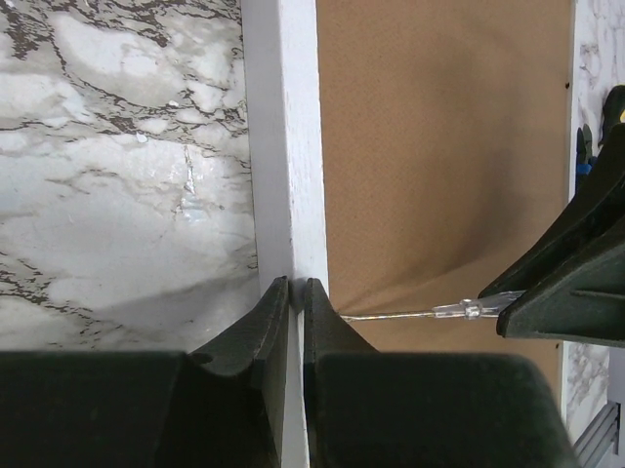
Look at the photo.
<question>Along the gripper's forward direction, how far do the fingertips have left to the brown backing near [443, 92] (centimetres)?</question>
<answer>13.2</answer>
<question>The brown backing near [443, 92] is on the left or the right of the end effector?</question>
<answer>right</answer>
